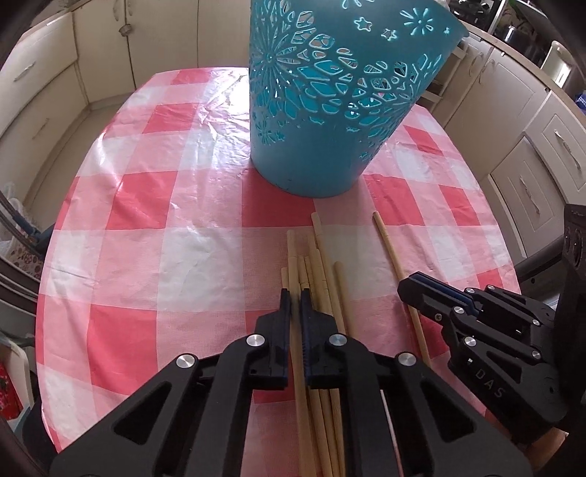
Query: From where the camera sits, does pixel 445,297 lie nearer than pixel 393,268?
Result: yes
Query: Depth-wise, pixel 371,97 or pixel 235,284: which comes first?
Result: pixel 371,97
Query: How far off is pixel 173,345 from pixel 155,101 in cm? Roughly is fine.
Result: 27 cm
